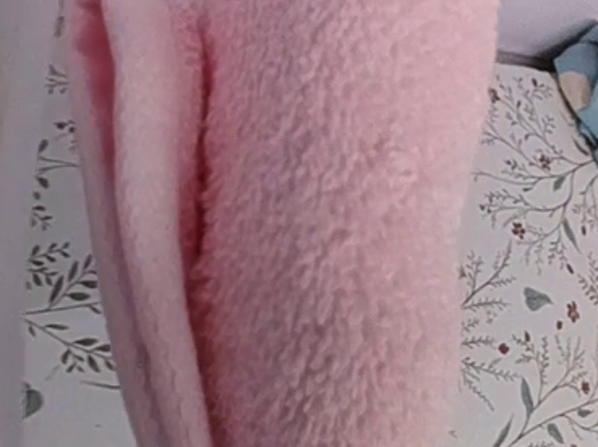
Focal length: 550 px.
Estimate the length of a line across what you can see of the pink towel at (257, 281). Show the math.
Actual span ≈ 5.0 cm
Edge pixels: (102, 281), (456, 281)
Span in the image = 456 - 102 = 354 px
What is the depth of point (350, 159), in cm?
6.7
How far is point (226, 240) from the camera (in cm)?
7.2
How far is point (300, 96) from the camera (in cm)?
6.7
